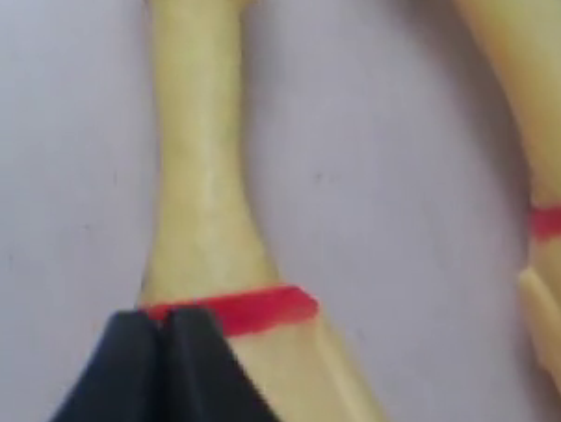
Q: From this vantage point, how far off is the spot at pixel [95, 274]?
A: 10.7 in, roughly.
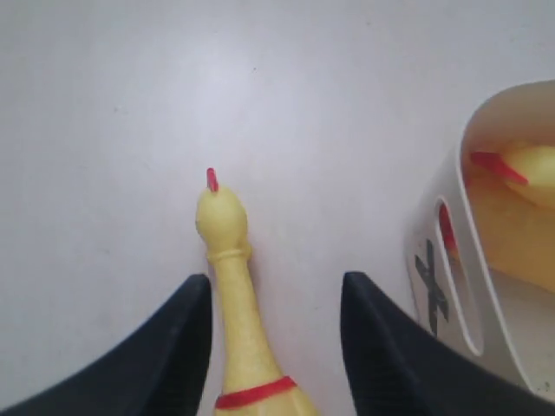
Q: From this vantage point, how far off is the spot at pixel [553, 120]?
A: 9.9 in, roughly.
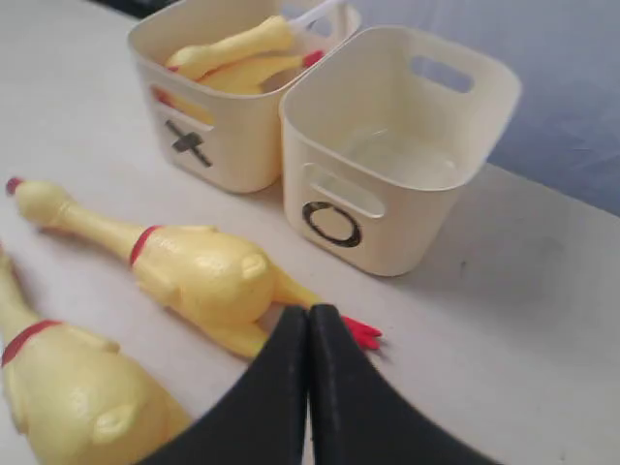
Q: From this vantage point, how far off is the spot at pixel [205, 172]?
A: 21.0 in, roughly.
